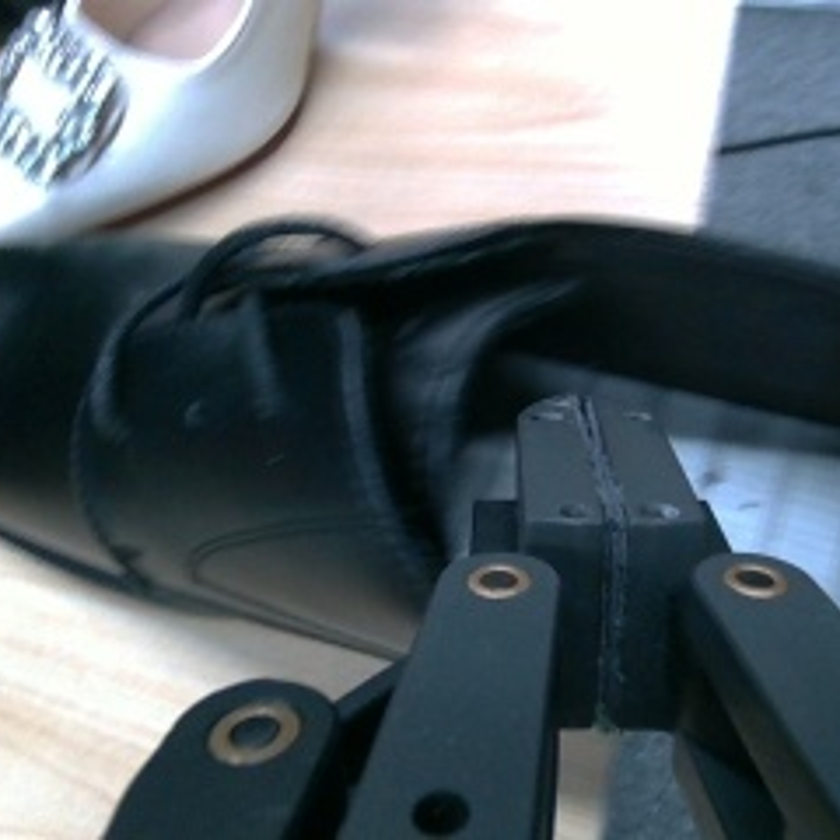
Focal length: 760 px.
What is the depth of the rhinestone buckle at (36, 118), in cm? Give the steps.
Physical size ≈ 4.1 cm
Edges: (3, 159), (92, 50)
Size in the image = √((92 - 3)² + (159 - 50)²) = 141 px
Depth = focal length · physical size / size in the image = 760 · 4.1 / 141 = 22.1 cm
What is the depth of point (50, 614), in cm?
20.2
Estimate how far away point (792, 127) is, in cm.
108.0
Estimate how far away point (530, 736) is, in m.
0.055
